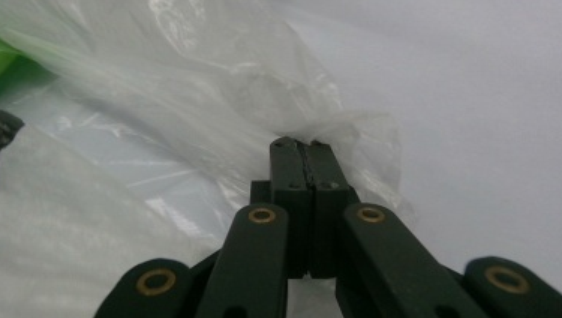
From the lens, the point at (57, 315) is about 8.9 centimeters away.
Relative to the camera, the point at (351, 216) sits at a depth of 7.1 centimeters.
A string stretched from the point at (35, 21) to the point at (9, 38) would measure 1.1 centimeters.
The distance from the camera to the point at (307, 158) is 9.2 centimeters.
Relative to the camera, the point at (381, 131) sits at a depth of 10.4 centimeters.
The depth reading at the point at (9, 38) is 12.2 centimeters.
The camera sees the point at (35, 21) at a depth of 12.7 centimeters.
